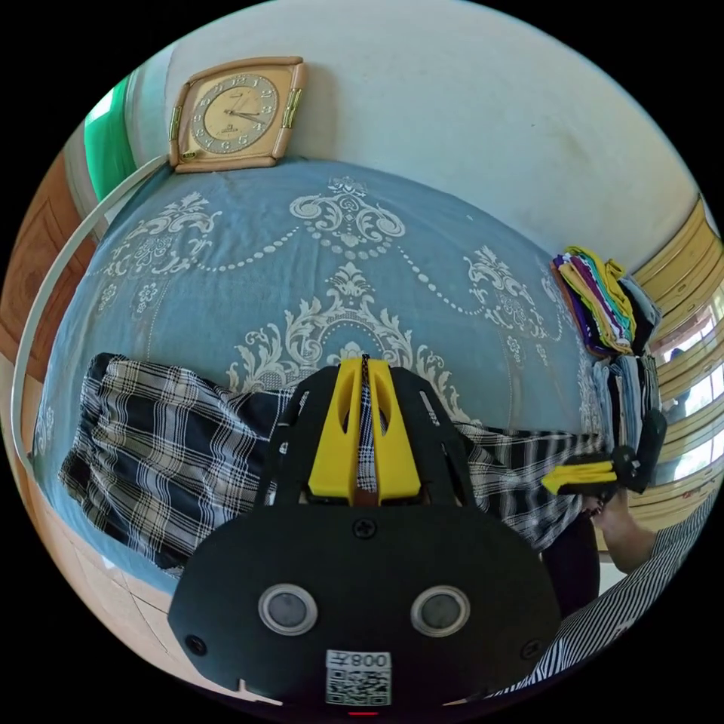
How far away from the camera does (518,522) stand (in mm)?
229

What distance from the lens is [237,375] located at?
22.8 cm

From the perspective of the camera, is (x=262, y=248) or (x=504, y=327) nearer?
(x=262, y=248)

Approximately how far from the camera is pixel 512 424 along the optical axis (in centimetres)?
30.9

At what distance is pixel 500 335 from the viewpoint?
37.4 centimetres

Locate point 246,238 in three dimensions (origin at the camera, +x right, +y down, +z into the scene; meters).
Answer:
(-0.210, -0.229, 0.298)

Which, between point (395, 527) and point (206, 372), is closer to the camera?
point (395, 527)

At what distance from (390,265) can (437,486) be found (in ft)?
1.206

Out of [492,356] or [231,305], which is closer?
[231,305]

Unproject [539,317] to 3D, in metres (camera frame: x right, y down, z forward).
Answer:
(0.481, -0.142, 0.461)

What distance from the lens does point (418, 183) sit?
0.528 meters

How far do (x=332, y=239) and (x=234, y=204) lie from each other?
256mm

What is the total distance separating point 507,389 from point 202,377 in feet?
1.551

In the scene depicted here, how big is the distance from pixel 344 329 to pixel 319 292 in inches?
2.82

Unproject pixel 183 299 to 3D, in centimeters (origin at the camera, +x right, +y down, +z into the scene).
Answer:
(-27.0, -10.1, 23.4)

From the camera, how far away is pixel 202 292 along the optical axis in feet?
0.810

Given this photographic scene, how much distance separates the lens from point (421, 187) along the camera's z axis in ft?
1.709

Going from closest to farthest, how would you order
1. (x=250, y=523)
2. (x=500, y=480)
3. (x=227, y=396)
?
(x=250, y=523) < (x=227, y=396) < (x=500, y=480)

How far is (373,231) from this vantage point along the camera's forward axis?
379mm

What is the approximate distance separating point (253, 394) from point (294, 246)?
0.844 feet

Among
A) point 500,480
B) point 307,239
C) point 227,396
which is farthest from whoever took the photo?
point 307,239

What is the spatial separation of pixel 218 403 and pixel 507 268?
71.6 cm

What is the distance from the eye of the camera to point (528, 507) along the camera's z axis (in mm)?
243
